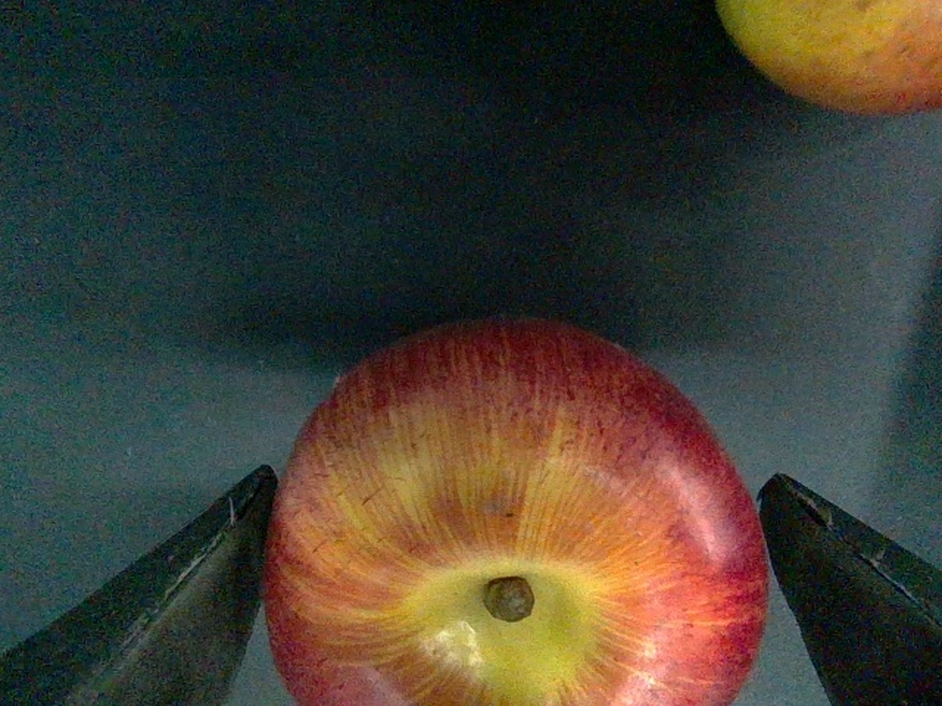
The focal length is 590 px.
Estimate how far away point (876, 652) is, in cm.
7.6
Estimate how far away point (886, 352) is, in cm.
14.5
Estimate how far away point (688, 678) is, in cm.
7.7
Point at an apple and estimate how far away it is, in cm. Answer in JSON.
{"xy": [515, 521], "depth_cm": 7.2}
